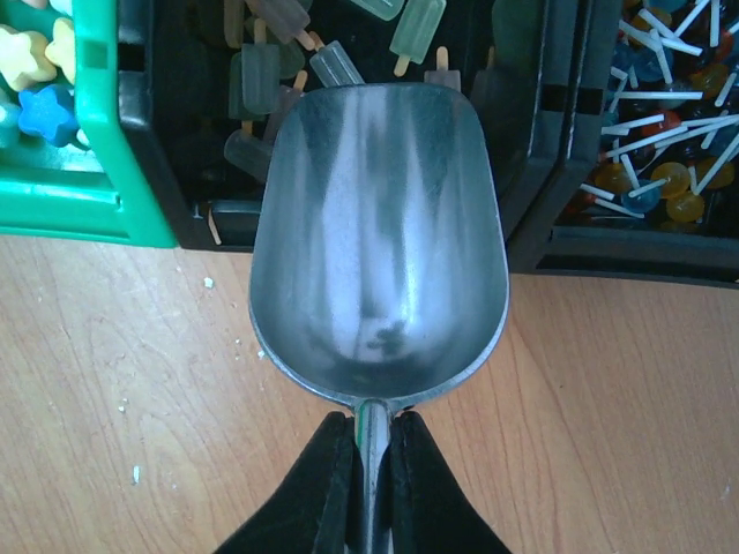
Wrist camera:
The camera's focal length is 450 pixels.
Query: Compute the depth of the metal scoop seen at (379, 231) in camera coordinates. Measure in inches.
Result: ~4.4 inches
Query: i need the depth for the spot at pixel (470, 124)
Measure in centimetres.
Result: ~12.1 centimetres
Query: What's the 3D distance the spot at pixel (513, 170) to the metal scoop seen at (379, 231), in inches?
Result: ~2.1 inches
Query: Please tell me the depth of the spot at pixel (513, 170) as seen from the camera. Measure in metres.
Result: ~0.136 metres
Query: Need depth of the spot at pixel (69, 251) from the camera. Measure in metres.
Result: ~0.199 metres
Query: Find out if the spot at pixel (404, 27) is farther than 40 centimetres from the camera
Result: No
